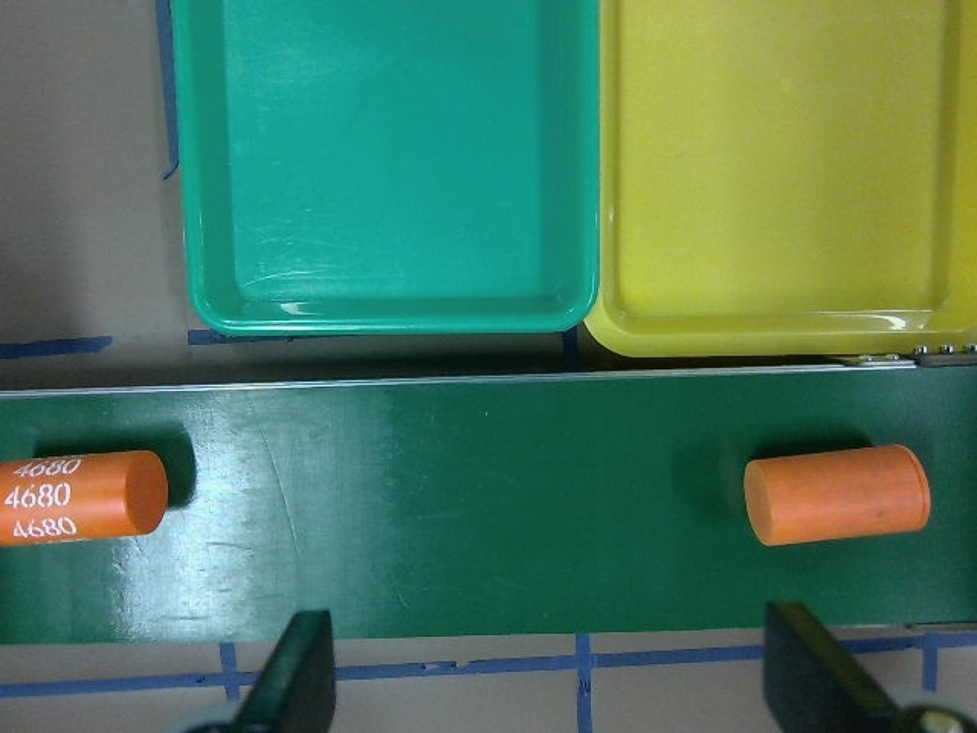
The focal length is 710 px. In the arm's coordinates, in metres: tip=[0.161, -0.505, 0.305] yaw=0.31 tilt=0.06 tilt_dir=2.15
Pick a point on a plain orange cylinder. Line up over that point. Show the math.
Plain orange cylinder: at (863, 492)
Going straight down, the gripper lands at: (521, 447)
Error right in the image ≈ 0.182 m
Error up in the image ≈ -0.025 m
Image right, in the arm's axes = (cos(yaw), sin(yaw)) = (cos(0.31), sin(0.31)) = (0.952, 0.305)
Image up, in the arm's axes = (-sin(yaw), cos(yaw)) = (-0.305, 0.952)
Move = error right * image right + error up * image up = 0.182 * (0.952, 0.305) + (-0.025) * (-0.305, 0.952) = (0.181, 0.032) m
Goal = tip + move = (0.161, -0.505) + (0.181, 0.032) = (0.342, -0.473) m
Length of the move = sqrt(0.181^2 + 0.032^2) = 0.184 m
Lined up before moving (within 0.02 m)? 0.184 >= 0.02, so no
